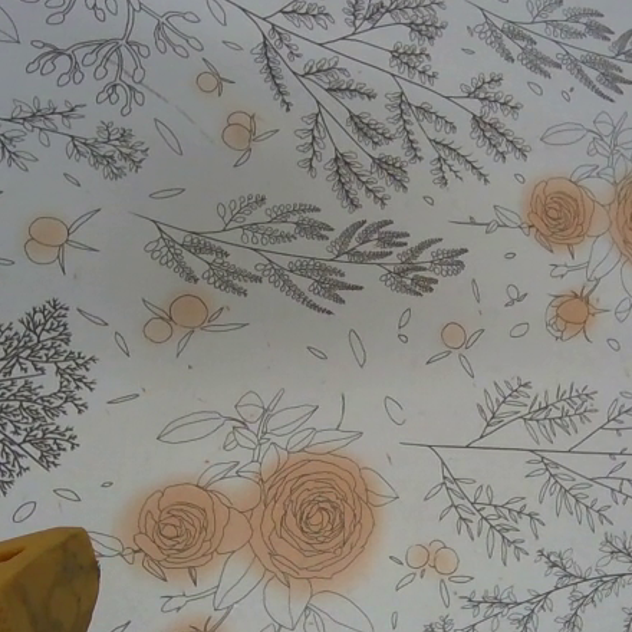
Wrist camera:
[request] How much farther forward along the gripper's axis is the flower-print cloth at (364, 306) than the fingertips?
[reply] 0.110 m or so.
